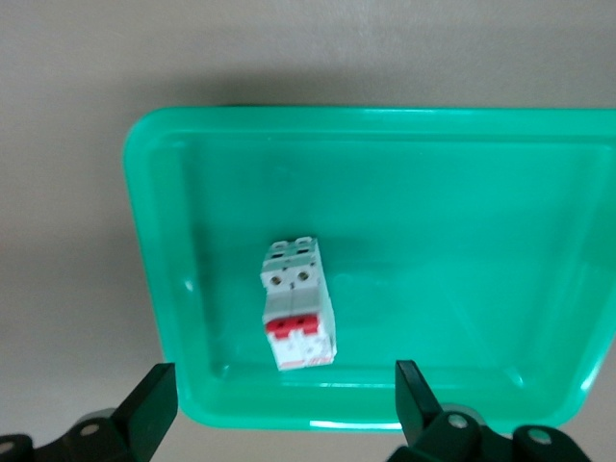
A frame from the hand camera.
How far from the camera would you say the spot at (299, 427) is?
=> 30.9 centimetres
How far from the camera would you say the spot at (63, 229) is?
=> 27.2 centimetres
How far from the camera would you say the green tray near (481, 241) is?
=> 26.6 centimetres
How far from the camera would you say the breaker near (297, 305) is?
=> 22.3 centimetres
How far from the camera would you say the spot at (381, 408) is?
=> 31.4 centimetres
How far from the camera would you say the spot at (192, 60) is?
=> 22.1 centimetres
